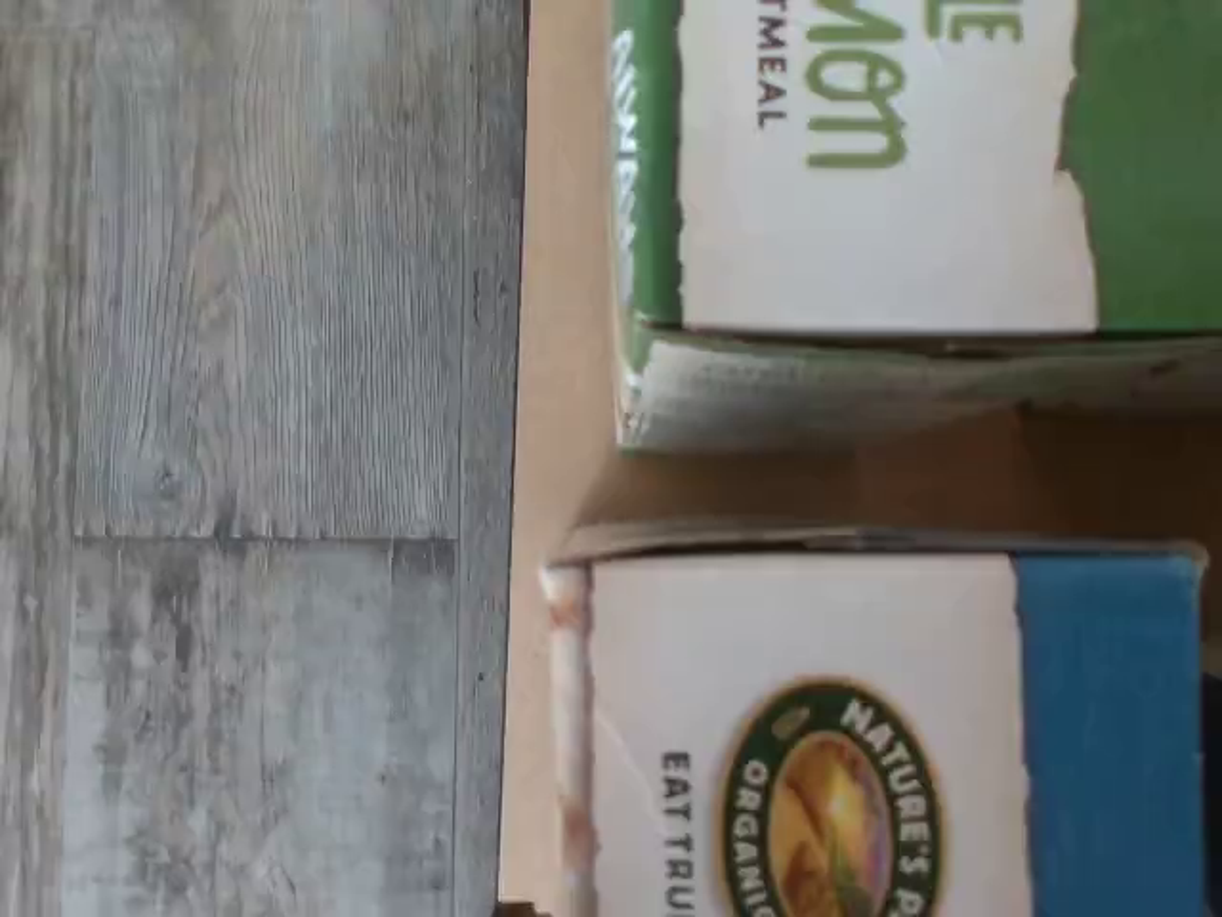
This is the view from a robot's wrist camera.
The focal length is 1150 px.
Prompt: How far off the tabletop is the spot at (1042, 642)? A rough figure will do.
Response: 20 centimetres.

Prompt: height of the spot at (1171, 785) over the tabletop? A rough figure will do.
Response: 20 centimetres.

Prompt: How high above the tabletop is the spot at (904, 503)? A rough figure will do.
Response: 0 centimetres.

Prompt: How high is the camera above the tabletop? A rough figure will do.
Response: 32 centimetres.

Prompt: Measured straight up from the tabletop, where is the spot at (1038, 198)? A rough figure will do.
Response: 20 centimetres.

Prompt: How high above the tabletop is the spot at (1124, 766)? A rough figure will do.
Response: 20 centimetres.

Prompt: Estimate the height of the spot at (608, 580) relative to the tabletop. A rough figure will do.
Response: 20 centimetres.

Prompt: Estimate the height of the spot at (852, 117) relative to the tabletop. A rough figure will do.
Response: 20 centimetres.

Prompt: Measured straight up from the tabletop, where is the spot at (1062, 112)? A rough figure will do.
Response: 20 centimetres.

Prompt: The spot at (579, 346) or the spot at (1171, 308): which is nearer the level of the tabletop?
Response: The spot at (579, 346).

